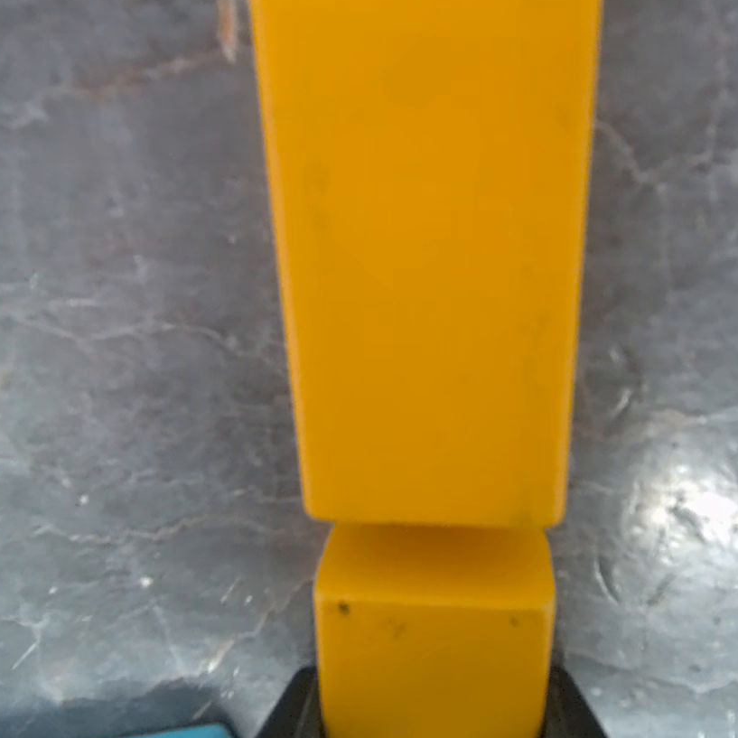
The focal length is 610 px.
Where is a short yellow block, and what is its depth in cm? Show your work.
Location: (433, 681)
Edges: (324, 720), (540, 727)
Apparent span = sqrt((540 - 324)**2 + (727 - 720)**2) = 216 px
Physical span ~ 2.9 cm
Depth = focal length * physical span / apparent span = 610 * 2.9 / 216 = 8.2 cm
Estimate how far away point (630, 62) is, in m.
0.062
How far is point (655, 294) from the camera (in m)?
0.071
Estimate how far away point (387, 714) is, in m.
0.080
